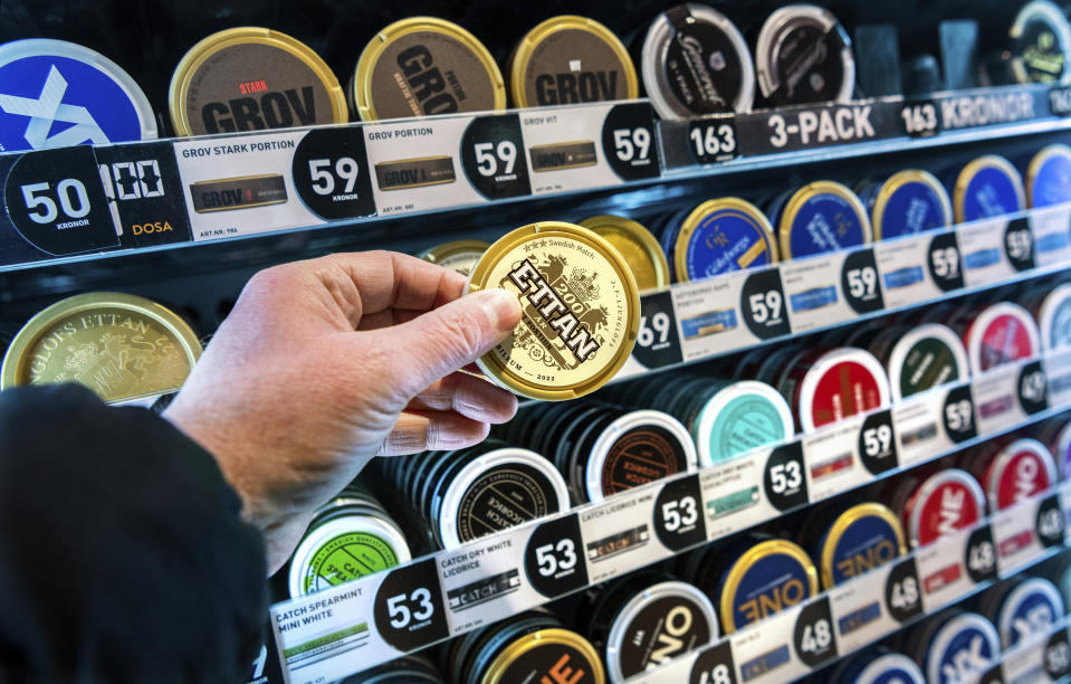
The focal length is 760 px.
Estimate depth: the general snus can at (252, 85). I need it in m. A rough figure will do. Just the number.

0.31

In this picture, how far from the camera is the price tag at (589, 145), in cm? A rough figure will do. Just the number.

36

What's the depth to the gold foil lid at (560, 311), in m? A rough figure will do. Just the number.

0.30

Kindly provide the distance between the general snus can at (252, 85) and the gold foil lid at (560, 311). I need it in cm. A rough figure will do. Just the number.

16

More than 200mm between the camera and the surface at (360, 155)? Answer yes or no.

yes

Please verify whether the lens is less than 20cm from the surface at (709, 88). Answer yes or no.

no

